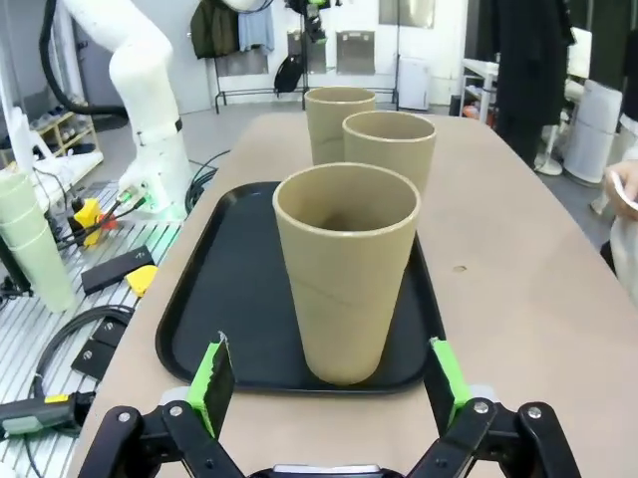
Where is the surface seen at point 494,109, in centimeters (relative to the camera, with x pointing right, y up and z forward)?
(140.6, 113.6, 252.6)

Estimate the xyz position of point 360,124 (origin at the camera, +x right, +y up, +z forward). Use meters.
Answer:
(0.039, 0.122, 0.336)

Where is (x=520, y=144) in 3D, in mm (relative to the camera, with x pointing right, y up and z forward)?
(1241, 651, 1936)

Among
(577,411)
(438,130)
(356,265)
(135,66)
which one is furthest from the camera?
(438,130)

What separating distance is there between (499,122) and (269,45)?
267.8cm

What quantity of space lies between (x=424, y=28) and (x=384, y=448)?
13.994ft

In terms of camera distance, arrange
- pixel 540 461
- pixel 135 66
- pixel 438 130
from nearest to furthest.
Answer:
pixel 540 461 < pixel 135 66 < pixel 438 130

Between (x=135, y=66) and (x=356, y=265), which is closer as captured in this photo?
(x=356, y=265)

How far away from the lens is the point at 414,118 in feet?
1.088

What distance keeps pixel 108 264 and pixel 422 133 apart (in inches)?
23.53

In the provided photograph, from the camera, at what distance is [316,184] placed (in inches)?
9.48

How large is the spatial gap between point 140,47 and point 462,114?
3101 mm

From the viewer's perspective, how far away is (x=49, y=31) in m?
0.521

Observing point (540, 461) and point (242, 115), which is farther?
point (242, 115)

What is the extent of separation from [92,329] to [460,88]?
3.500 meters

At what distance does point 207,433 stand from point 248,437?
0.191 metres

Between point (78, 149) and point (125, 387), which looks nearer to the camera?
point (125, 387)

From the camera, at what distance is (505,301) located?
350 mm

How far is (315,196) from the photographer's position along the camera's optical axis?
0.802 feet

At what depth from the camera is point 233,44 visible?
3362 millimetres

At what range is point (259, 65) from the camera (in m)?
3.726

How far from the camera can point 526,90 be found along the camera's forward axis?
1.664 meters

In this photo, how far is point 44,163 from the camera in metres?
0.893
